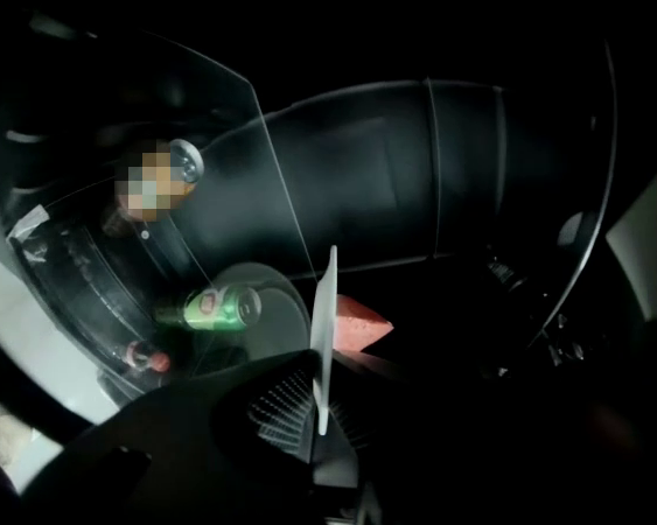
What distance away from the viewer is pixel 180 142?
13.0 centimetres

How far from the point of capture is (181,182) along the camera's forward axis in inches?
5.80

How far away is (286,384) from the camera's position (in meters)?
0.081

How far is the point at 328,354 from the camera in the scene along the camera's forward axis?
97mm
